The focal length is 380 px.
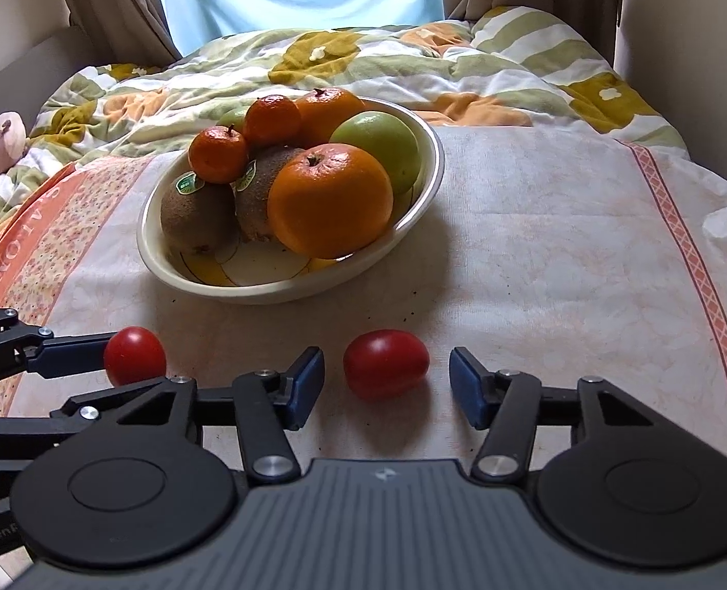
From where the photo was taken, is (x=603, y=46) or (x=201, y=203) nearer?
(x=201, y=203)

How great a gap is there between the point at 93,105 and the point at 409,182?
1.198 m

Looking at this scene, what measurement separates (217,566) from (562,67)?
3.322ft

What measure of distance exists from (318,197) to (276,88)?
79.6 cm

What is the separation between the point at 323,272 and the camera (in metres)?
0.167

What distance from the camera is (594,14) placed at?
828 mm

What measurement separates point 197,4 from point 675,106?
1.769 m

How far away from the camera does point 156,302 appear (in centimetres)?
21.8

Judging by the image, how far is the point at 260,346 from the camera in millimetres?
190

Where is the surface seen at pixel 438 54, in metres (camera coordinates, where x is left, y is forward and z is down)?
(-0.182, 0.803, -0.599)

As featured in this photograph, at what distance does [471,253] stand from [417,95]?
58.7 cm

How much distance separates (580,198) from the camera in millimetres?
220

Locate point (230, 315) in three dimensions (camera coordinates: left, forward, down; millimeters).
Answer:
(74, 204, 12)

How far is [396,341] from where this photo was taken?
138 mm

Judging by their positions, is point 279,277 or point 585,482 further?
point 279,277

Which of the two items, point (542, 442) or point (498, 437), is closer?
point (498, 437)

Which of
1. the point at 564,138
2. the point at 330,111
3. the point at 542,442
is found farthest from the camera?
the point at 564,138

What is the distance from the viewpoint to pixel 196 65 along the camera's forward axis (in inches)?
40.90

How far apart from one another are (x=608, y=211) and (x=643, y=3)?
111.2 centimetres

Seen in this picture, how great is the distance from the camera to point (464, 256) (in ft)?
0.673

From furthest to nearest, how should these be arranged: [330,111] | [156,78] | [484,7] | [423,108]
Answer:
[156,78] → [484,7] → [423,108] → [330,111]

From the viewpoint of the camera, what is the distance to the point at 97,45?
1083 mm

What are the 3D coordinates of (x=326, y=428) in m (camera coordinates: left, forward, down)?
(0.017, 0.160, 0.059)
